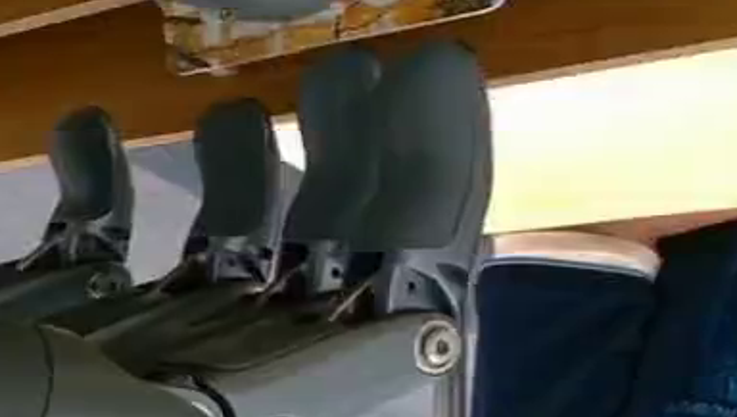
> Tell me the distance from the camera to pixel (189, 93).
roughly 17.8 cm
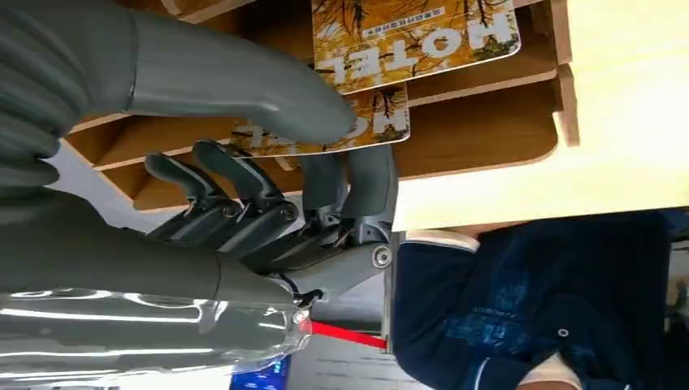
> Tell me the distance from the camera to pixel (124, 175).
roughly 19.5 cm
